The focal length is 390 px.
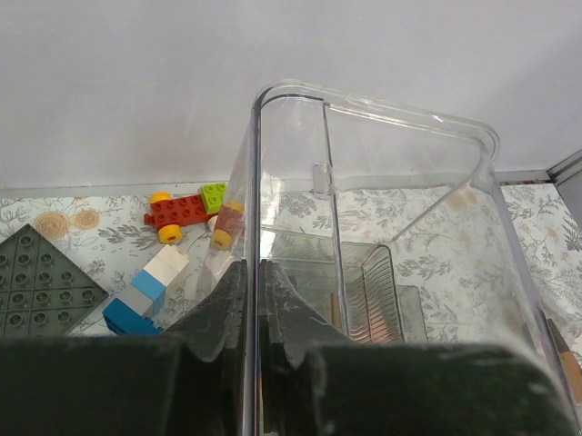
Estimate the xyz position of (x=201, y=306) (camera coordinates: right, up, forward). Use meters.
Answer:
(-0.022, -0.022, 0.095)

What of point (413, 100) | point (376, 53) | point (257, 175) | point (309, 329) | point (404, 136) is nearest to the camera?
point (309, 329)

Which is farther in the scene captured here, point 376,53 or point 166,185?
point 166,185

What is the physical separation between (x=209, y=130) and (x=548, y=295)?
1.895ft

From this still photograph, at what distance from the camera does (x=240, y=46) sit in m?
0.360

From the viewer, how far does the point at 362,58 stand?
0.414m

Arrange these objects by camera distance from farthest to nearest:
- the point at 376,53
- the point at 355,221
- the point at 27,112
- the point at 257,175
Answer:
the point at 376,53 → the point at 27,112 → the point at 355,221 → the point at 257,175

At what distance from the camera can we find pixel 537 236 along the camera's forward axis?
696 millimetres

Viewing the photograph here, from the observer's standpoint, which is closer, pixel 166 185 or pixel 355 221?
pixel 355 221

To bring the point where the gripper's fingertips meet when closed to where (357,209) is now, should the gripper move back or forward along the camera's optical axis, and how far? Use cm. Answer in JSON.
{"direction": "forward", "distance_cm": 13.6}

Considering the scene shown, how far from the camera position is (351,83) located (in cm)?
44.2

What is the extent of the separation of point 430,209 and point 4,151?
42.8 cm

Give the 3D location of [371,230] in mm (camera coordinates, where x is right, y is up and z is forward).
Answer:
(61, -9, 306)

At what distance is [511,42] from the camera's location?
0.451m

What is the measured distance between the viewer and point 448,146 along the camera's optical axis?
0.832 feet

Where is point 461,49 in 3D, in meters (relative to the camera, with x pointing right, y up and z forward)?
(0.186, 0.185, 0.441)

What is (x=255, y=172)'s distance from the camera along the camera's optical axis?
0.508 ft

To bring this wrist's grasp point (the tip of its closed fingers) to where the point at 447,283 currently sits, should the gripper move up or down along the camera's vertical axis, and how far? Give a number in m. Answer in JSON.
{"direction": "down", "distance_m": 0.026}

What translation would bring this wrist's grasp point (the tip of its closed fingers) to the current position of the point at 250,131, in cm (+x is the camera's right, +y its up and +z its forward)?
(-0.6, 5.9, 2.5)

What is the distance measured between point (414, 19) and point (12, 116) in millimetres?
402

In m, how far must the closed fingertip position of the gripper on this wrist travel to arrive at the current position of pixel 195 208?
0.355

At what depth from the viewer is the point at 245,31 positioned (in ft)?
1.138

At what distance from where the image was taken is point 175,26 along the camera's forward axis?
325 millimetres

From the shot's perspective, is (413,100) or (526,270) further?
(413,100)

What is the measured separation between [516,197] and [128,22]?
0.694 metres

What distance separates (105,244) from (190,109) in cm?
19.2

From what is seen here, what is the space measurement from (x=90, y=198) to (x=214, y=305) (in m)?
0.450
